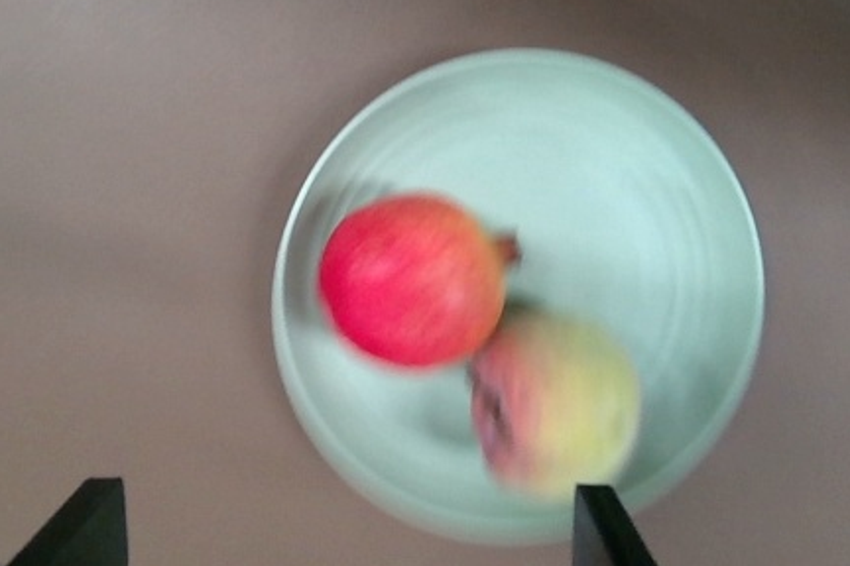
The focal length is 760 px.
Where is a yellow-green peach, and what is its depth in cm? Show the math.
Location: (559, 397)
Edges: (555, 313), (555, 502)
Apparent size = 502 - 313 = 189 px
Physical size ~ 8.0 cm
Depth = focal length * physical size / apparent size = 760 * 8.0 / 189 = 32.2 cm
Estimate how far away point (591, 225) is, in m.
0.371
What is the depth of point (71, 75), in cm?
35.9
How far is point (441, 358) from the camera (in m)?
0.321
